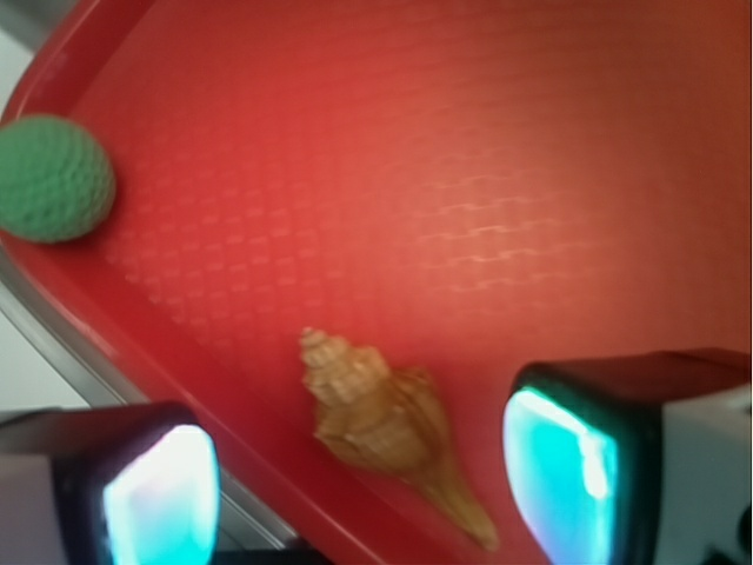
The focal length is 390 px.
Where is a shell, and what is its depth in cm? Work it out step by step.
Location: (382, 424)
Edges: (379, 474), (434, 386)
Span in the image = √((434 − 379)² + (474 − 386)²) = 104 px
Actual span ≈ 2.7 cm
Depth = focal length × actual span ÷ span in the image = 390 × 2.7 ÷ 104 = 10.1 cm
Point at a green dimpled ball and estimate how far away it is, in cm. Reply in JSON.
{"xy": [50, 177], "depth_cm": 10.5}
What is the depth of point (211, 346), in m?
0.131
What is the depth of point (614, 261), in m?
0.124
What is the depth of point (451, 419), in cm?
12.3
